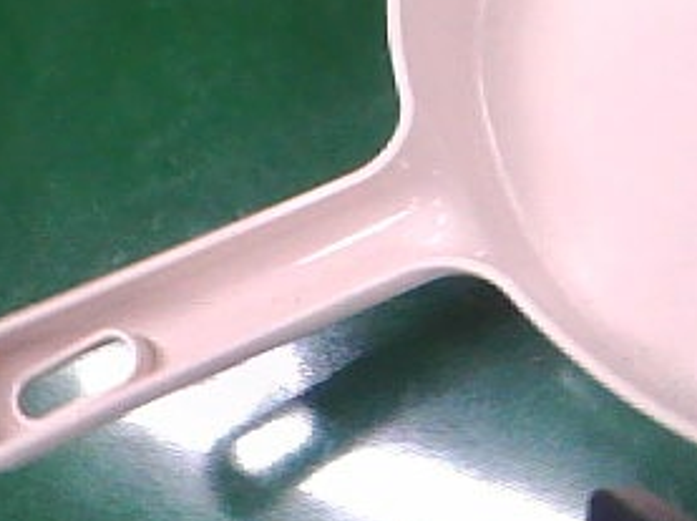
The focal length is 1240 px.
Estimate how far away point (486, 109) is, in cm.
33.5
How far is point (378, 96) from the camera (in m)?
0.36
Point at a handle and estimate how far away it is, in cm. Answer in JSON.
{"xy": [313, 260], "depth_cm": 27.5}
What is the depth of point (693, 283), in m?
0.31
